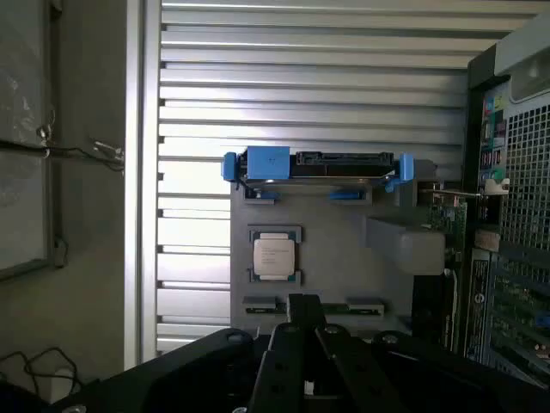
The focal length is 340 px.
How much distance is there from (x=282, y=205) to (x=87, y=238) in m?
1.098

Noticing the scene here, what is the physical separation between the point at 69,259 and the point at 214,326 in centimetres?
108.5

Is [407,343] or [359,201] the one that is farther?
[359,201]

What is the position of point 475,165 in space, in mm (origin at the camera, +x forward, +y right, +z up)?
(341, 205, 46)

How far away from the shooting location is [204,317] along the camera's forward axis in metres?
0.376

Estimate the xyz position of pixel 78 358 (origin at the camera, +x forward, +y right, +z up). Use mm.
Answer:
(1245, -728, -550)

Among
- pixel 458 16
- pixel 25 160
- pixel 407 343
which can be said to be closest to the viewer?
pixel 407 343

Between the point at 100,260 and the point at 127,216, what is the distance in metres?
0.982

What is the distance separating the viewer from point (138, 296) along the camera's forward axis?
14.86 inches

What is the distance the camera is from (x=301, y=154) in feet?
0.694

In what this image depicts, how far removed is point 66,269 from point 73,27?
2.779ft

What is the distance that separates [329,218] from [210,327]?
17.8 centimetres

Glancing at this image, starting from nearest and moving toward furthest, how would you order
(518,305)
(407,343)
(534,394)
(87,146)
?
1. (534,394)
2. (407,343)
3. (518,305)
4. (87,146)

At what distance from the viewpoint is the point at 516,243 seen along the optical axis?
282mm

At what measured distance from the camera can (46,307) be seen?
123.6 centimetres

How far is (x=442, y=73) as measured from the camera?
1.168 ft

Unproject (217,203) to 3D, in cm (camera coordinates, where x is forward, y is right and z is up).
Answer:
(37.0, -6.1, 0.8)

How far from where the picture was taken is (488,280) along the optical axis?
0.347 meters

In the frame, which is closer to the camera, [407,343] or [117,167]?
[407,343]

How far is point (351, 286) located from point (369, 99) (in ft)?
0.660

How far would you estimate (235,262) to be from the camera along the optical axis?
364 millimetres

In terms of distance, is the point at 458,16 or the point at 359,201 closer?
the point at 359,201

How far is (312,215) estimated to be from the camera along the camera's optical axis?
0.360 m
